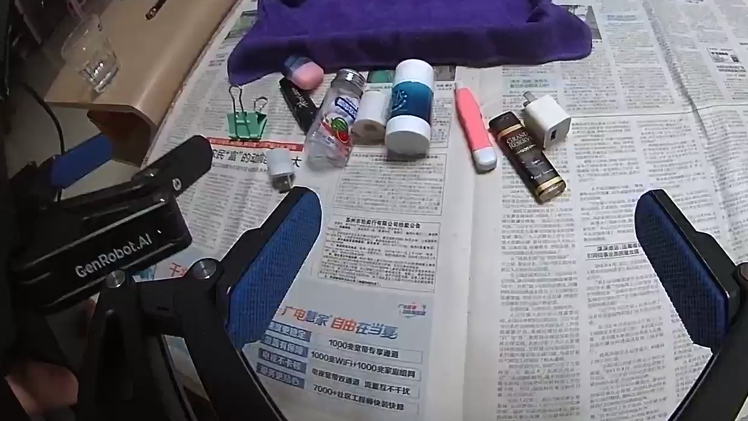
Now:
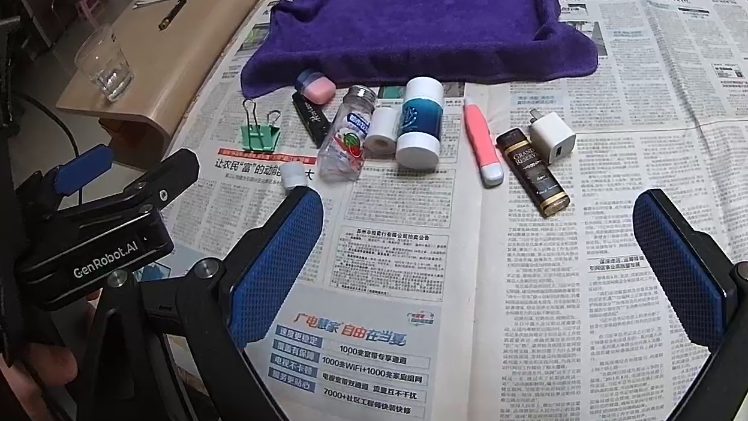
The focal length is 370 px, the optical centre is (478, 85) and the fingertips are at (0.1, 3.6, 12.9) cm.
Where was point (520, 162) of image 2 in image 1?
[514, 146]
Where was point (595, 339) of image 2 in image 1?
[594, 330]
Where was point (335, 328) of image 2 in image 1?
[323, 321]
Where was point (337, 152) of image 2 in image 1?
[325, 138]
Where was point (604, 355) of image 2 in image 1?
[603, 346]
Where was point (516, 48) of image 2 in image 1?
[508, 31]
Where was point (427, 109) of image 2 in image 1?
[418, 92]
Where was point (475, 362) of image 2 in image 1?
[470, 355]
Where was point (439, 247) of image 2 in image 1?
[431, 235]
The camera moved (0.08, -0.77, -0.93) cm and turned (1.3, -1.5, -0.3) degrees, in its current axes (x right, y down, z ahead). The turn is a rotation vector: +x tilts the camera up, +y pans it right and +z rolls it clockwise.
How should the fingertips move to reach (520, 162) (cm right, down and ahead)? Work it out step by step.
In image 1: (514, 146)
Lens distortion: small
Without the rotation = (514, 146) rotated by (-1.3, 1.5, 0.3) degrees = (524, 155)
Disparity in y = 155 - 162 = -7 px, too small to triangulate
Depth ≈ 28.8 cm
Right of the camera ≈ 3.4 cm
Down from the camera ≈ 6.1 cm
Offset = (right, down, depth) - fingertips = (3.4, 6.1, 28.8) - (0.1, 3.6, 12.9) = (3.3, 2.5, 15.9) cm
Is that point where the fingertips would close? no
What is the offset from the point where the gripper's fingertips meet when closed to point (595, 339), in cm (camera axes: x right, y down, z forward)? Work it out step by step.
In image 1: (594, 330)
Lens distortion: too large to triangulate
Depth ≈ 19.5 cm
Right of the camera ≈ 7.9 cm
Down from the camera ≈ 16.9 cm
Offset = (right, down, depth) - fingertips = (7.9, 16.9, 19.5) - (0.1, 3.6, 12.9) = (7.8, 13.3, 6.6) cm
Is that point where the fingertips would close? no
